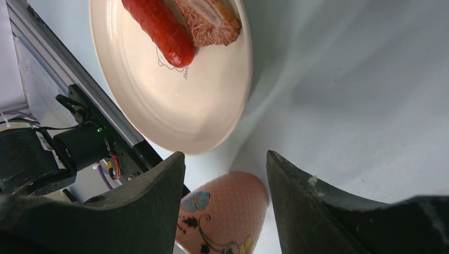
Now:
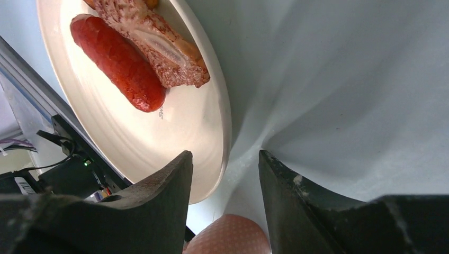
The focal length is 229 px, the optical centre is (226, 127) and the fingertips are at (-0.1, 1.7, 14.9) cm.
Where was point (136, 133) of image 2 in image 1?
[156, 95]
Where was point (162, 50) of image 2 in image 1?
[202, 10]
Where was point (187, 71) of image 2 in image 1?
[219, 31]
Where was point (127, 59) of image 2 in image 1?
[168, 19]
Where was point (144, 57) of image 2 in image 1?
[182, 19]
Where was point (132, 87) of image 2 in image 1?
[170, 42]
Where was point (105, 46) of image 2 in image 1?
[151, 7]
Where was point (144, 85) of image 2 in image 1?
[180, 42]
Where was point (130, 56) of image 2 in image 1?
[170, 17]
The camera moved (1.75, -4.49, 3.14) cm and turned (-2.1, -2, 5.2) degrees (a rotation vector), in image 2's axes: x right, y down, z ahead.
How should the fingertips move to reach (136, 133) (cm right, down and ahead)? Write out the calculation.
Match in image 1: (156, 95)
Lens distortion: small
With the camera's turn undone = (156, 95) rotated by (2.1, 2, -5.2) degrees = (161, 93)
Parallax in y = 93 - 133 = -40 px
Pixels from centre = 93 - 127 = -34 px
Depth = (focal length × move down - pixels from centre × move ahead) / parallax = (229 × (-4.49) - (-34) × 3.14) / (-40) = (-1028.21 - (-106.76)) / (-40) = -921.45 / (-40) = 23.0 cm
Right of the camera = (x - centre x) × depth / focal length = (136 - 226) × 23.0 / 229 = -9.0 cm
Down from the camera = (y - centre y) × depth / focal length = (133 - 127) × 23.0 / 229 = 0.6 cm
From the fingertips = (right, down, depth) - fingertips = (-9.0, 0.6, 23.0) - (-0.1, 1.7, 14.9) = (-8.9, -1.1, 8.1) cm
Is that point where the fingertips would close? no
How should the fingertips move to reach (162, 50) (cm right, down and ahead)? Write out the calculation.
Match in image 1: (202, 10)
Lens distortion: small
With the camera's turn undone = (202, 10) rotated by (2.1, 2, -5.2) degrees = (199, 2)
Parallax in y = 2 - 50 = -48 px
Pixels from centre = 2 - 127 = -125 px
Depth = (focal length × move down - pixels from centre × move ahead) / parallax = (229 × (-4.49) - (-125) × 3.14) / (-48) = (-1028.21 - (-392.5)) / (-48) = -635.71 / (-48) = 13.2 cm
Right of the camera ≈ -3.8 cm
Down from the camera ≈ -4.6 cm
From the fingertips = (right, down, depth) - fingertips = (-3.8, -4.6, 13.2) - (-0.1, 1.7, 14.9) = (-3.7, -6.3, -1.7) cm
Is that point where the fingertips would close? no
